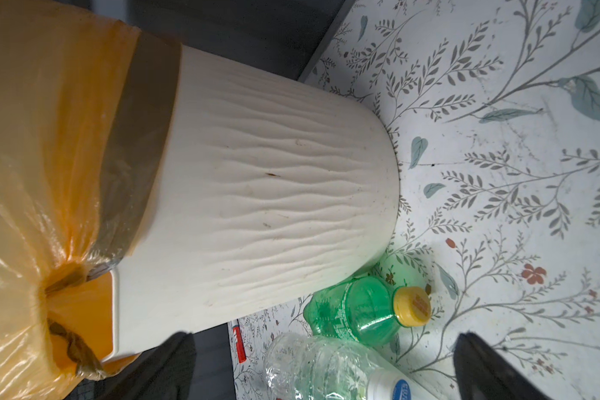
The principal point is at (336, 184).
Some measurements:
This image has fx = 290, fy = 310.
(1) Where does the yellow-capped green bottle lie, in inches, relative to the point between the gripper's closed fingertips? Use camera axes x right, y down, z forward.
Solution: (1.2, 2.4, 7.1)
